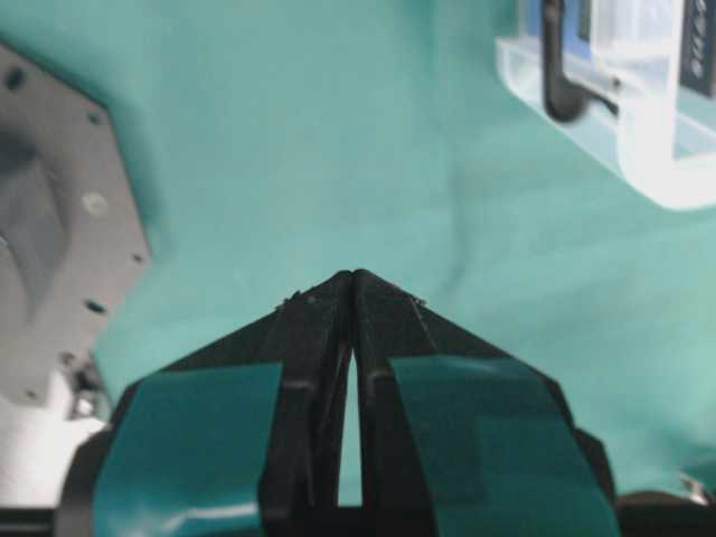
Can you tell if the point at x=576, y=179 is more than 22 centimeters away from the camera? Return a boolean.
true
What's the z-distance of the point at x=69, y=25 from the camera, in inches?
That's 13.9 inches.
